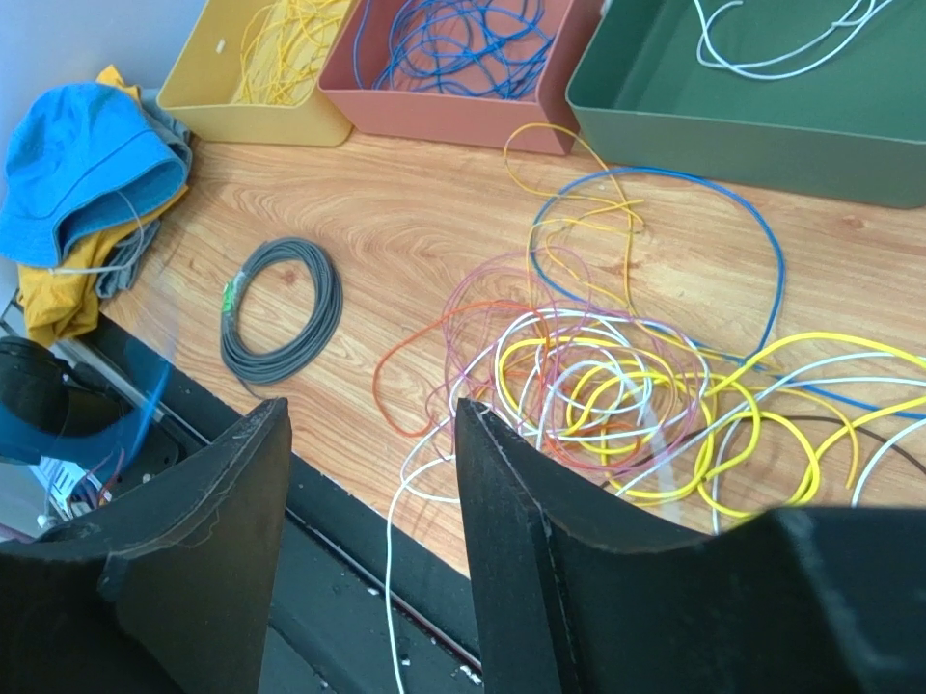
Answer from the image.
Compute the distance along the gripper's forward axis from the finger tips to the green tray at (854, 147).
A) 16.3 centimeters B) 52.3 centimeters C) 29.2 centimeters
A
Right or left: which way to slide the gripper toward the green tray at (854, 147)?
A) right B) left
A
